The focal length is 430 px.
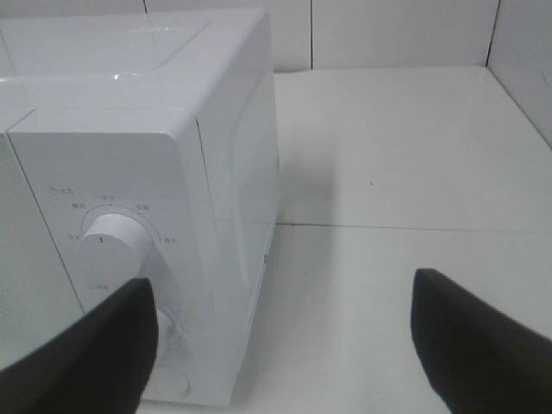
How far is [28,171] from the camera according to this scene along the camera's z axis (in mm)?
206

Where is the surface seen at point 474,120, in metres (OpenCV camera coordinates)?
(0.318, -0.114, 0.697)

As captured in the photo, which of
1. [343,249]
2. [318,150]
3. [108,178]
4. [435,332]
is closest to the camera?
[435,332]

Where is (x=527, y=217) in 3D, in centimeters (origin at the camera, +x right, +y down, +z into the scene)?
(27.7, 2.9, 48.0)

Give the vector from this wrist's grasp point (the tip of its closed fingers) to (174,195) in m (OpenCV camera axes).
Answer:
(-0.050, -0.029, 0.089)

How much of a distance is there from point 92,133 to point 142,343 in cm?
11.2

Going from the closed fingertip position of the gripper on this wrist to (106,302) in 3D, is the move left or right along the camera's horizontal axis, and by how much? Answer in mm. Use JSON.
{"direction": "left", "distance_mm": 36}

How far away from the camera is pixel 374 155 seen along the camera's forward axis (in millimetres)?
607

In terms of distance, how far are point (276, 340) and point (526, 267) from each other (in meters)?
0.25

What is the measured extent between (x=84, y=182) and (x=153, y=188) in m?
0.03

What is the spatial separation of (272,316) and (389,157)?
31.5cm

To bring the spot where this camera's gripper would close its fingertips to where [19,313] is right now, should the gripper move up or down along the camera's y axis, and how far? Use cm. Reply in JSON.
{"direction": "down", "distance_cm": 4.4}

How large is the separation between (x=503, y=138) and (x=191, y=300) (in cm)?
56.6

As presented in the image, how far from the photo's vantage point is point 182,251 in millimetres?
228

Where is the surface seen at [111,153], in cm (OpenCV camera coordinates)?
(-7.5, -1.7, 19.8)

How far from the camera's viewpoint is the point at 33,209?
219 millimetres

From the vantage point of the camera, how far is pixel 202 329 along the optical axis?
10.31 inches

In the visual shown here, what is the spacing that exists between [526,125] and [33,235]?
69.3cm

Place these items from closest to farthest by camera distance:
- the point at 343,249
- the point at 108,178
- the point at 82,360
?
the point at 82,360
the point at 108,178
the point at 343,249

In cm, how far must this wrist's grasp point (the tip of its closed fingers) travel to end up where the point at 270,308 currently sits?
27.8

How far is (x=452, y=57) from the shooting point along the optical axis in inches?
33.55

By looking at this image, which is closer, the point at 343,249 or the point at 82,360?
the point at 82,360

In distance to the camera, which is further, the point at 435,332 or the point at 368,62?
the point at 368,62

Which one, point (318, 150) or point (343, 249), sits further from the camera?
point (318, 150)

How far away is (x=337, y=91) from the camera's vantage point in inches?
31.97

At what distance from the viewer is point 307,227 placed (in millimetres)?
480

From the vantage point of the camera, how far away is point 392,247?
447mm
